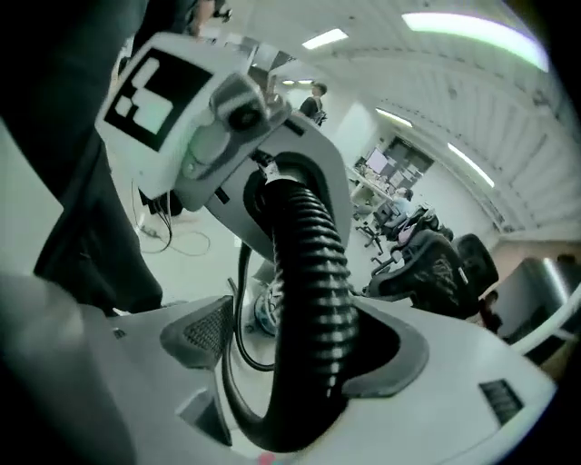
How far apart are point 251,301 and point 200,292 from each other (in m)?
0.353

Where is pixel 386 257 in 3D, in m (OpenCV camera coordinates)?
(1.930, 0.541, 2.345)

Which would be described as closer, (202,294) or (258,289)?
(202,294)

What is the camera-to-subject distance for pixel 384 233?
2.050 metres

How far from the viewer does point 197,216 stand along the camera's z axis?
1.099m

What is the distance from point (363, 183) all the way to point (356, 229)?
0.907 meters

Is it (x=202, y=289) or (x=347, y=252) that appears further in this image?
(x=347, y=252)

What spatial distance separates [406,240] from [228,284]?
223.9cm

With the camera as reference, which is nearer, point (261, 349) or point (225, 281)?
point (261, 349)

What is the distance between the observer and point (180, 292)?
2.266 feet

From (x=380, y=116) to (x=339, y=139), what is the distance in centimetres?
175.8

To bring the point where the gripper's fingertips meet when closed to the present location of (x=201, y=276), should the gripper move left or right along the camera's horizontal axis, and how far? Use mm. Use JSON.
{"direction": "left", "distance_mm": 581}

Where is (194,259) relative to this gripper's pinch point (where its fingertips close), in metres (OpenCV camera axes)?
(-0.665, 0.158, 0.764)

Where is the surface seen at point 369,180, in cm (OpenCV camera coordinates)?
(140.6, -85.4, 208.6)

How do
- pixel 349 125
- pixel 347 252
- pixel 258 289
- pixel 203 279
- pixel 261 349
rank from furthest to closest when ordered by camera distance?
pixel 349 125 → pixel 347 252 → pixel 258 289 → pixel 203 279 → pixel 261 349

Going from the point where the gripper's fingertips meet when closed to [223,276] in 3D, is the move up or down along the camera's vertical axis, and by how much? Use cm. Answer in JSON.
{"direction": "down", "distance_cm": 28.0}

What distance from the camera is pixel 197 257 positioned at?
2.918 feet

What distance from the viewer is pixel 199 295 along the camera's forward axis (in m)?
0.745

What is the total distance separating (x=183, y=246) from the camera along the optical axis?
88.1 centimetres

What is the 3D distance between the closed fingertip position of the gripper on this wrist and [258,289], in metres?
0.962

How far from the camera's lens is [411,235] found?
4.824 ft

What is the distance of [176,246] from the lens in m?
0.852

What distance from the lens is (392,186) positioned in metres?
2.944

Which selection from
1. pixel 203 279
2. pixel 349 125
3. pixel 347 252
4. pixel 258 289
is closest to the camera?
pixel 203 279

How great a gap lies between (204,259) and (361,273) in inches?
71.24

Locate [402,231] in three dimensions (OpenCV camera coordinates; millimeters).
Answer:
(1792, 18, 1789)

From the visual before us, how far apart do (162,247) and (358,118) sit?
5.306 m
